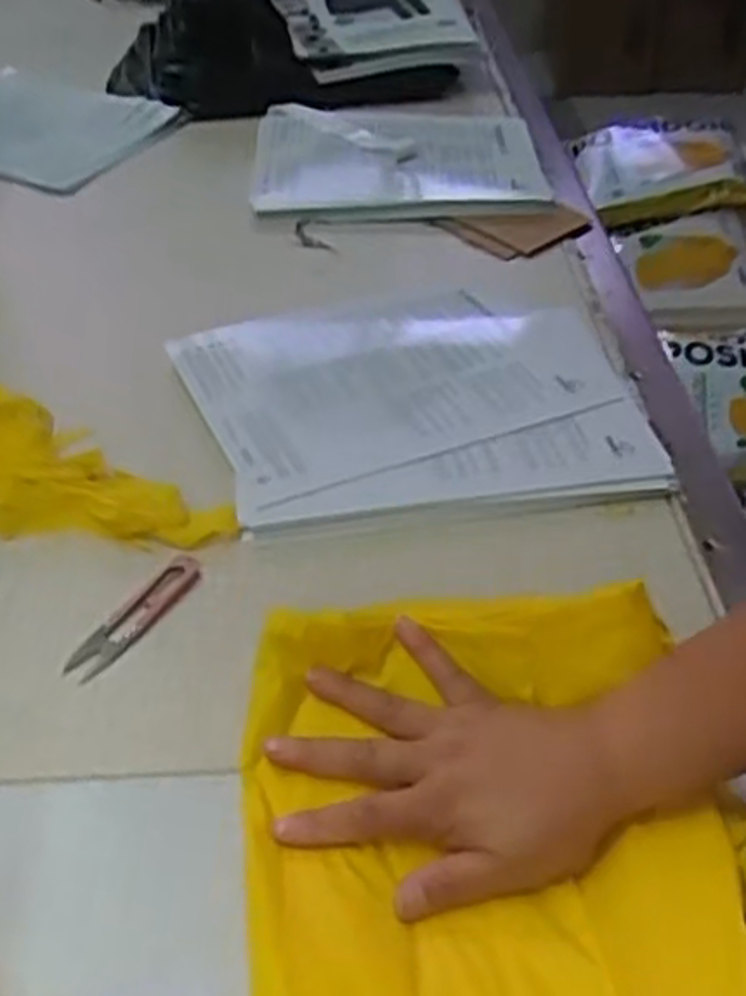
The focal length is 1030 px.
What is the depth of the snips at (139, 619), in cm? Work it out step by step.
Endpoints: (67, 675), (195, 559)
Actual span ≈ 10.1 cm
Span in the image = √((195 - 67)² + (675 - 559)²) = 173 px
Distance = focal length · actual span / span in the image = 1030 · 10.1 / 173 = 60.1 cm
